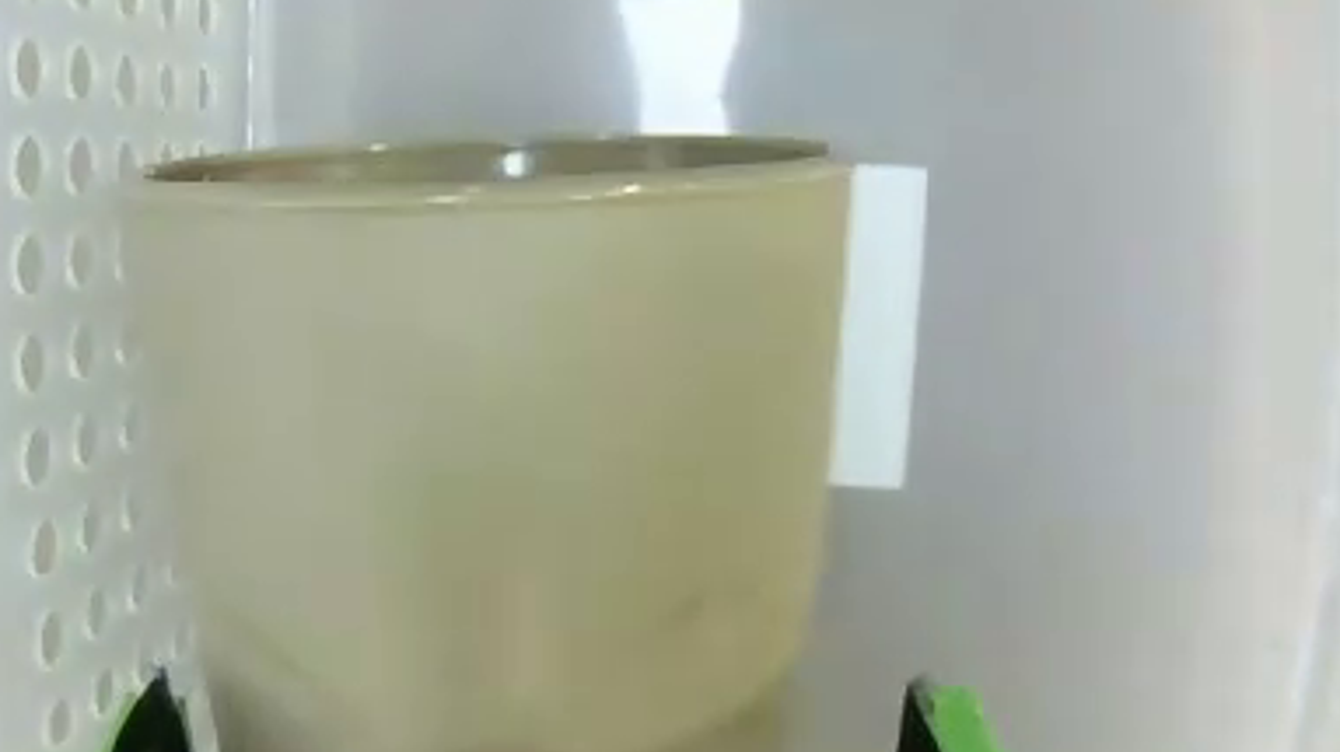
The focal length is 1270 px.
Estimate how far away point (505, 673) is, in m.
0.114
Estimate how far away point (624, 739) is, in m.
0.119
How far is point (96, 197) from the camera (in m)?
0.160
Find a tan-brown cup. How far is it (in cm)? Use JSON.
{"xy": [491, 400], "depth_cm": 10.9}
